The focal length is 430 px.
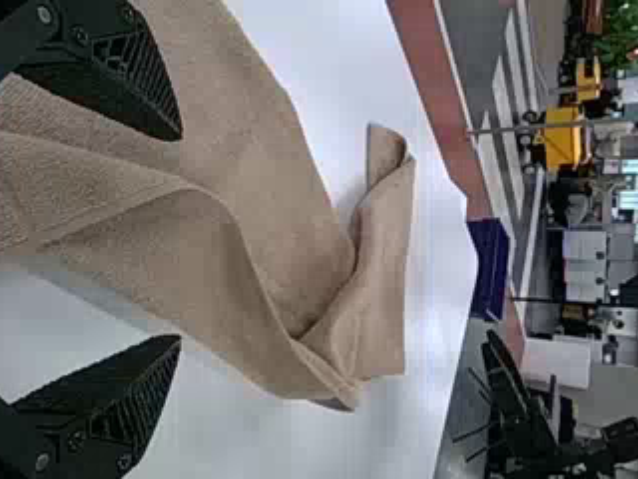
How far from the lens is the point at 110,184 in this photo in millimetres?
254

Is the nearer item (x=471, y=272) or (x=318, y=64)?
(x=318, y=64)

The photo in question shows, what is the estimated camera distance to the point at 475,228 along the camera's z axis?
2418 millimetres

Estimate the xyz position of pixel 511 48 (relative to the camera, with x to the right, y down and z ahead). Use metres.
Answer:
(2.321, -2.300, 5.023)

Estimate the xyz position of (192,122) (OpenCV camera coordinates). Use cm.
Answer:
(-9.1, -8.4, 31.7)

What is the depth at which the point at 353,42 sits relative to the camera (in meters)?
0.499

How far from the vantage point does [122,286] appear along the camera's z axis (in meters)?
0.276

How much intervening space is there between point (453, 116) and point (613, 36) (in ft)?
25.928

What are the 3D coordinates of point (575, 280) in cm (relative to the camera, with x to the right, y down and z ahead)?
(517.6, 82.6, 836.1)

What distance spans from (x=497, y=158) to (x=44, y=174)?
4995 millimetres

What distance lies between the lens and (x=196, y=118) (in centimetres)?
32.0

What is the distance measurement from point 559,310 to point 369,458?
8875mm

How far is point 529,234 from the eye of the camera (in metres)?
6.596

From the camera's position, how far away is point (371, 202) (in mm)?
501

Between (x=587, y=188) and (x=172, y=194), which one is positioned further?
(x=587, y=188)

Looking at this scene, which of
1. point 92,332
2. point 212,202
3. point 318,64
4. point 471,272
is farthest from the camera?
point 471,272

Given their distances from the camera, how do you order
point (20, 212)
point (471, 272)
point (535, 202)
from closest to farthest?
1. point (20, 212)
2. point (471, 272)
3. point (535, 202)

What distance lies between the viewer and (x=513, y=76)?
514.3 cm

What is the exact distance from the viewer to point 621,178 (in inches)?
301.05

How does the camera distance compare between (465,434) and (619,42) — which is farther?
(619,42)

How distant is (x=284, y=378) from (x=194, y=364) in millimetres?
82

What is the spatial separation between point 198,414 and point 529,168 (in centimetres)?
670.3
